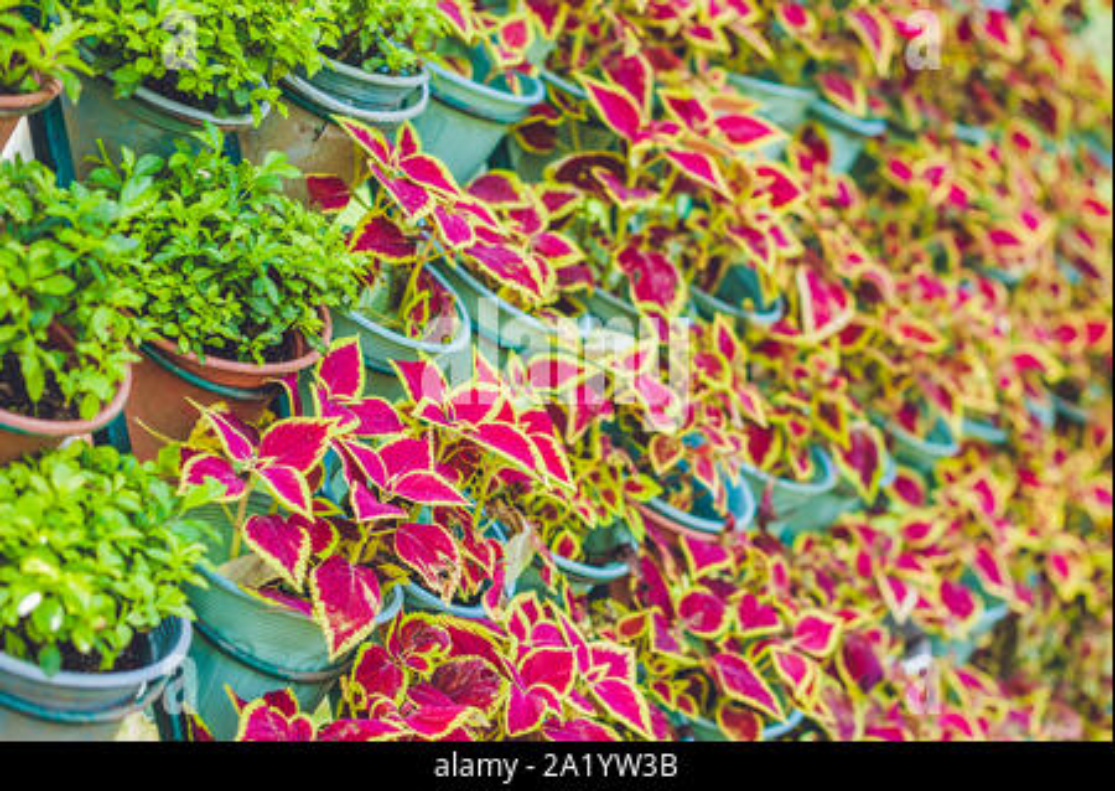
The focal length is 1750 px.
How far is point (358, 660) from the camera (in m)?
1.354
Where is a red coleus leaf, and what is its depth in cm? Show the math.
Pixel: (345, 603)
Edges: (340, 559), (348, 650)
Span in pixels = √((348 − 340)² + (650 − 559)²) = 91 px
True span ≈ 6.7 cm
Distance from the camera = focal length × true span ÷ span in pixels = 1750 × 6.7 ÷ 91 = 128.8 cm
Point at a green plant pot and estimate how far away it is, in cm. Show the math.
Pixel: (258, 650)
Edges: (192, 658), (397, 613)
Span in pixels = √((397 − 192)² + (658 − 613)²) = 210 px
True span ≈ 15.7 cm
Distance from the camera = focal length × true span ÷ span in pixels = 1750 × 15.7 ÷ 210 = 130.8 cm
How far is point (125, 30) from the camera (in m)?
1.255
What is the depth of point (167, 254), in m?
1.280
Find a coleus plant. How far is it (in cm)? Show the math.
Pixel: (472, 685)
Edges: (244, 705), (630, 670)
Span in pixels = √((630 − 244)² + (705 − 670)²) = 388 px
True span ≈ 30.8 cm
Distance from the camera = focal length × true span ÷ span in pixels = 1750 × 30.8 ÷ 388 = 138.9 cm
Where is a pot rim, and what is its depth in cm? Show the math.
Pixel: (249, 365)
Edges: (152, 345), (330, 340)
Span in pixels = √((330 − 152)² + (345 − 340)²) = 178 px
True span ≈ 13.5 cm
Distance from the camera = focal length × true span ÷ span in pixels = 1750 × 13.5 ÷ 178 = 132.7 cm
